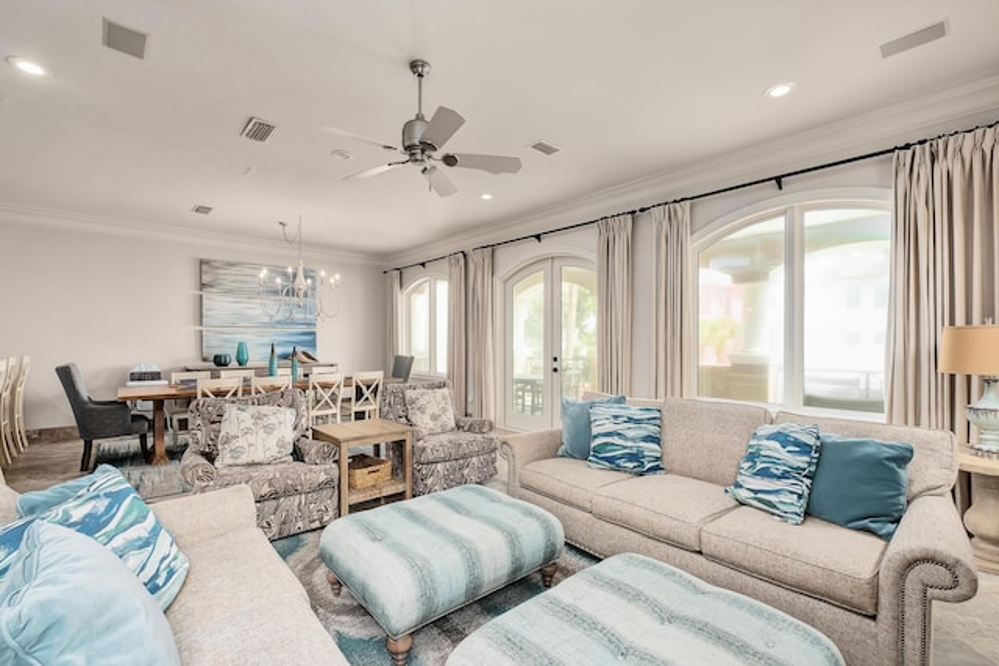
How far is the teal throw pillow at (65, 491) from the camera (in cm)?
146.1
